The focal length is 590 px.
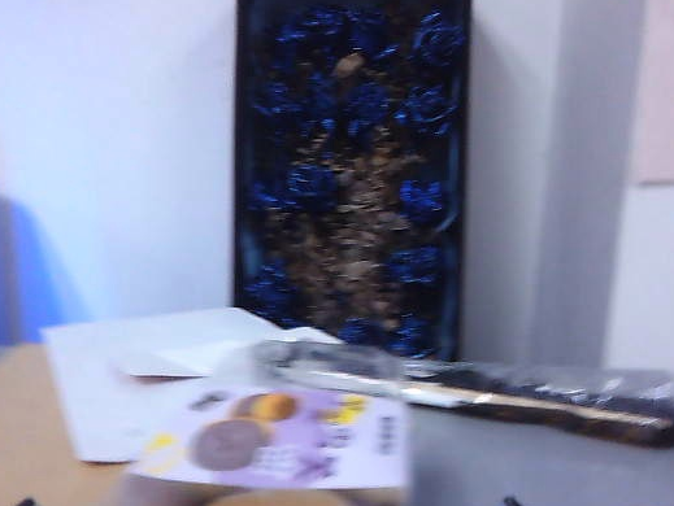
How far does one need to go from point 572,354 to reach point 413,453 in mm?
349

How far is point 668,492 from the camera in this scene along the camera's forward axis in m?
0.240

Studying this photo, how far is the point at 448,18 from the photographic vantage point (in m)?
0.549

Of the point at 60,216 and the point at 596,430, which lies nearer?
the point at 596,430

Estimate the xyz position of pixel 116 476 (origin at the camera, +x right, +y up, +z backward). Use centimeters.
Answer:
(-8.8, -8.9, -23.2)

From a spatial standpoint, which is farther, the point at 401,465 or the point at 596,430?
the point at 596,430

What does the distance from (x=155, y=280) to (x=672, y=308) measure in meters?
0.518

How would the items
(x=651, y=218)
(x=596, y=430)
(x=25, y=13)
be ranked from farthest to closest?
(x=25, y=13), (x=651, y=218), (x=596, y=430)

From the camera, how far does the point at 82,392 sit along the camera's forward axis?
12.10 inches

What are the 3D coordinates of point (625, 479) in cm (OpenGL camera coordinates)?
(12.1, -9.5, -24.9)

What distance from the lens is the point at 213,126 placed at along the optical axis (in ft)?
2.140

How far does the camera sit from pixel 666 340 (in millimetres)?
485

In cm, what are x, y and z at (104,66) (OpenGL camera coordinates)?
(-25.3, 20.2, -64.6)

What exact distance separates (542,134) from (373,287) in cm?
26.6

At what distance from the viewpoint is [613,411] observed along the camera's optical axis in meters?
0.286

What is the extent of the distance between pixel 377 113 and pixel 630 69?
0.213 m

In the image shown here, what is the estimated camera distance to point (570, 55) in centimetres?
59.2

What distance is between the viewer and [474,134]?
2.120ft

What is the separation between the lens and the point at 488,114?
643 mm

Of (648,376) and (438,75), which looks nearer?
(648,376)

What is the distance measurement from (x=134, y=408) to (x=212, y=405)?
0.531 feet

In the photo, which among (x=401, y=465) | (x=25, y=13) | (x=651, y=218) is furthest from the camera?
(x=25, y=13)

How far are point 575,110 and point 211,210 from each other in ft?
1.279
